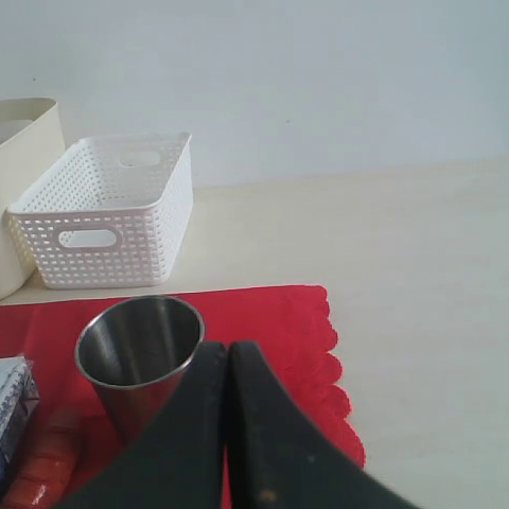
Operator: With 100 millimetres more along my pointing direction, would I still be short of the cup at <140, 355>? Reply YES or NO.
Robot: YES
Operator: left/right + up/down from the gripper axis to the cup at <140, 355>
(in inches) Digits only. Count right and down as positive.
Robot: (-2.2, 5.1)
